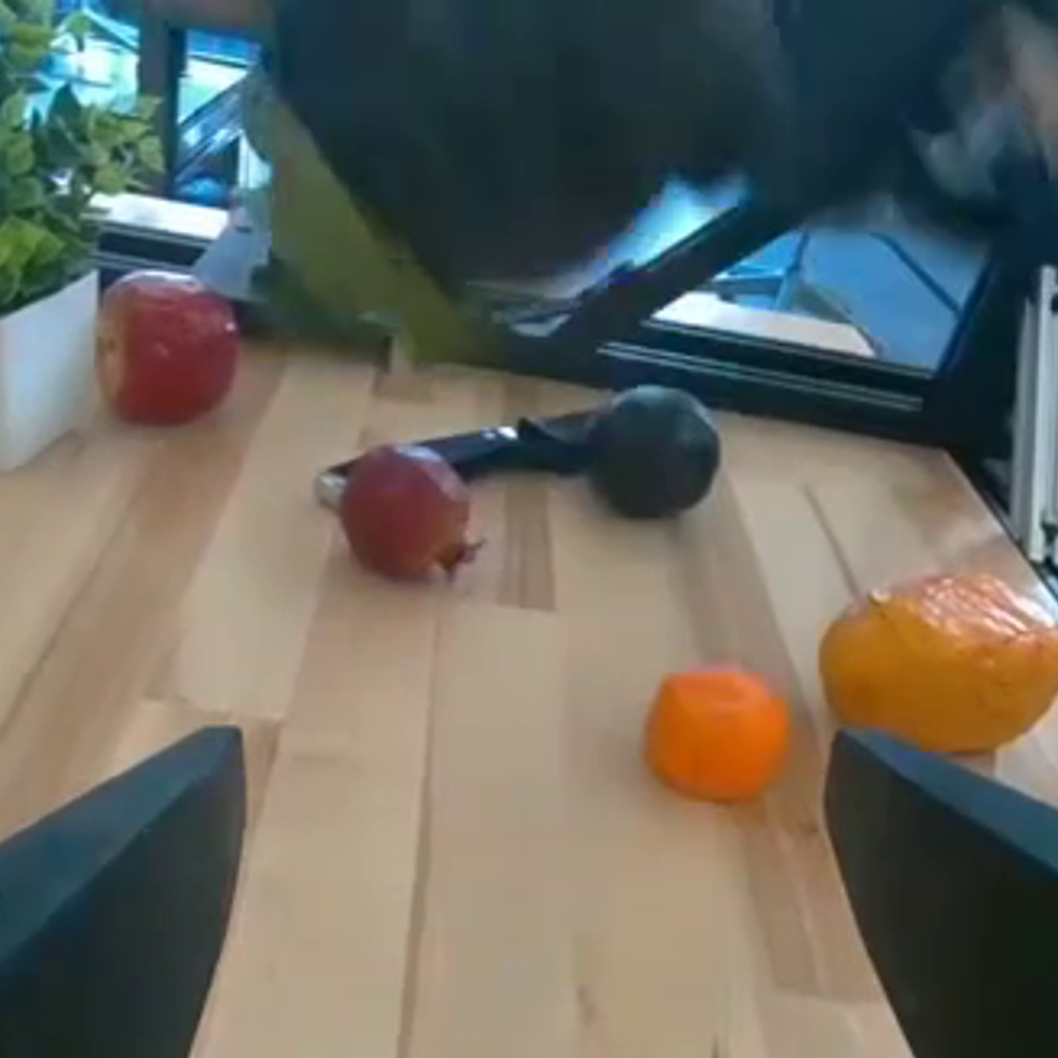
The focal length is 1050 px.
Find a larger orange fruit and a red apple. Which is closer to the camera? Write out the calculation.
Larger orange fruit: pixel (943, 661), depth ≈ 33.3 cm
Red apple: pixel (169, 344), depth ≈ 43.3 cm
Comparison: 33.3 < 43.3
Closer: larger orange fruit
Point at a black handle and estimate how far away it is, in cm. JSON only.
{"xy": [503, 451], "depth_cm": 47.1}
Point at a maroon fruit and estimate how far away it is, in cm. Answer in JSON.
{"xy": [402, 512], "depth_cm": 38.6}
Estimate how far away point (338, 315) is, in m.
0.556
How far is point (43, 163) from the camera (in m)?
0.344
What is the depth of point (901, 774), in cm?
9.3
